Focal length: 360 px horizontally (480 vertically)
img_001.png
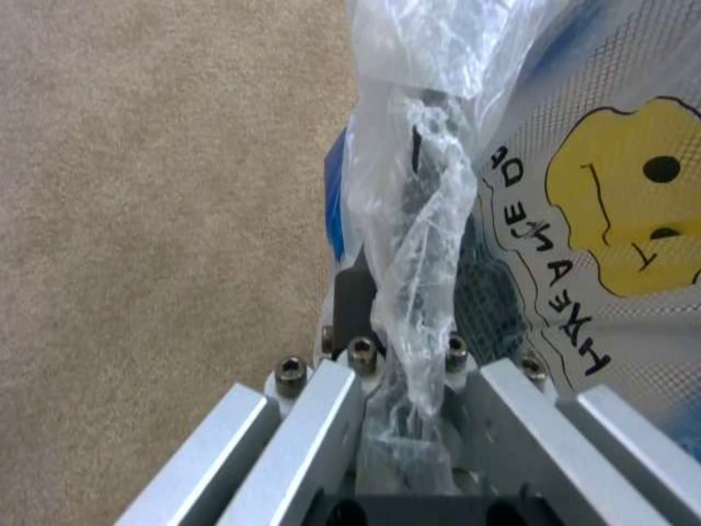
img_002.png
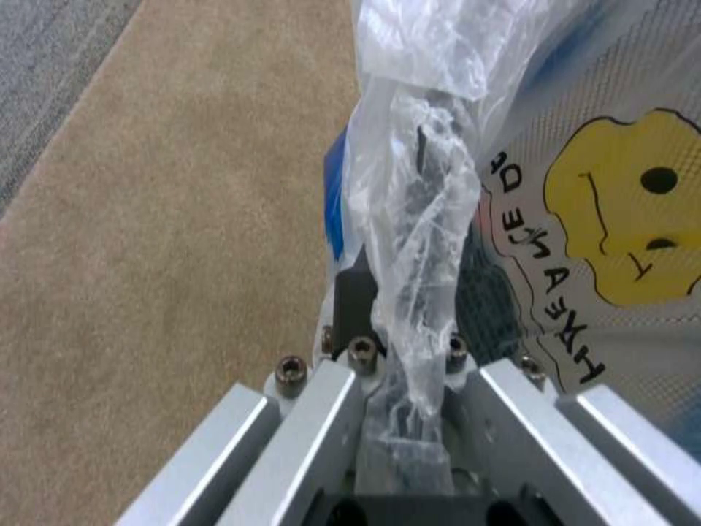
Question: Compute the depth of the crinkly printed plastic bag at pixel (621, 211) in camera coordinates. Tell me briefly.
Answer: That's 197 mm.

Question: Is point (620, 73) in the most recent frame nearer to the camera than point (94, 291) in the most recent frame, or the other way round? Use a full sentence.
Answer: Point (620, 73) in the most recent frame is closer to the camera.

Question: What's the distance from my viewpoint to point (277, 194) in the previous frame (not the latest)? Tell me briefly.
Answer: I'd estimate 453 mm.

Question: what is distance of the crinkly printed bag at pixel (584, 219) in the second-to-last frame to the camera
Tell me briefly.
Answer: It's 207 mm away.

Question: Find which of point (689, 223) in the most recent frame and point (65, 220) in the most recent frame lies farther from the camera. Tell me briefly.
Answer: It would be point (65, 220) in the most recent frame.

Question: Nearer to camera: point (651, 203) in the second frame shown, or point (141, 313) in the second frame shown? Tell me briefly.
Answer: Point (651, 203) in the second frame shown.

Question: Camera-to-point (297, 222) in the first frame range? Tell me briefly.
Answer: Depth: 450 mm.

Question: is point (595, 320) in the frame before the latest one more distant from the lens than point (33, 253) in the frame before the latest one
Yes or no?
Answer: no

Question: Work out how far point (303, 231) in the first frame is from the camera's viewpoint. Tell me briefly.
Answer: I'd estimate 448 mm.

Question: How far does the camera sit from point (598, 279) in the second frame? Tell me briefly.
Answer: Maybe 221 mm.

